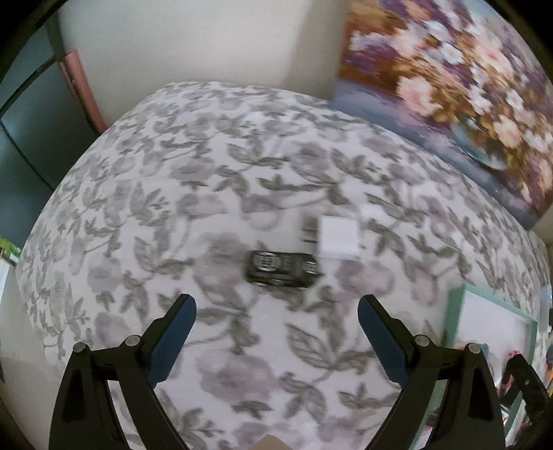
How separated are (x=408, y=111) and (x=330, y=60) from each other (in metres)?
0.195

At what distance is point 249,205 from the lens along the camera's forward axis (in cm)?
24.9

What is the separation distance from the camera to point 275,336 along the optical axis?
186mm

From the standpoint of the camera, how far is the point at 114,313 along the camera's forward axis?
0.616 ft

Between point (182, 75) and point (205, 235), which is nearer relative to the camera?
point (205, 235)

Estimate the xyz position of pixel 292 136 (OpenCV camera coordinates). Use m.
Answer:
(0.027, -0.159, 0.308)

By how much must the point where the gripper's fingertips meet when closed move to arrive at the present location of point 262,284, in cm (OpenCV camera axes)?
(-1.3, 1.1, 7.5)

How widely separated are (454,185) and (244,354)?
415 millimetres

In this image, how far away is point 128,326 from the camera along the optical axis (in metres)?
0.182

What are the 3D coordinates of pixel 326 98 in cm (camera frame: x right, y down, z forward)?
(11.6, -31.6, 40.0)

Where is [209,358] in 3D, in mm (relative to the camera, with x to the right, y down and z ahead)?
(-64, 117, 175)

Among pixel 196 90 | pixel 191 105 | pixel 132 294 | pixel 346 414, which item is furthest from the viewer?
pixel 196 90

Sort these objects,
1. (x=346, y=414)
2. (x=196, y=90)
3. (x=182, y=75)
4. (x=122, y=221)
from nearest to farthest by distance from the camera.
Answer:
1. (x=346, y=414)
2. (x=122, y=221)
3. (x=196, y=90)
4. (x=182, y=75)

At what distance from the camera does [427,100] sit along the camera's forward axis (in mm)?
240

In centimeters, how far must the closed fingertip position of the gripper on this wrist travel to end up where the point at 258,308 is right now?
7.7

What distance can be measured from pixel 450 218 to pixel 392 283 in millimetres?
162

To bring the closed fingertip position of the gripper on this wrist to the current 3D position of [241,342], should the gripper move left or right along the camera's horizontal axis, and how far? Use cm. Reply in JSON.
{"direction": "left", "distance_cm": 3.2}

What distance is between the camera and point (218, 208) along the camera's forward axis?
0.810ft

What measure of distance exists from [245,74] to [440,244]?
0.551 meters

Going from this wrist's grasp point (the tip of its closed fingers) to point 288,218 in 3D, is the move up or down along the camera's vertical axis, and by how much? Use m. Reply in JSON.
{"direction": "up", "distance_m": 0.055}

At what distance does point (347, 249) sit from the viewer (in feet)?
0.656

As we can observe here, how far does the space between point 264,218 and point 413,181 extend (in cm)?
23.6

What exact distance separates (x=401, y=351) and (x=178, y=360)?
0.200 metres

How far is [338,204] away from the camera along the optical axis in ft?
0.815

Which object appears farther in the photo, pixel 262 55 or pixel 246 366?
pixel 262 55

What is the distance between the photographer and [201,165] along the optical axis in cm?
28.2
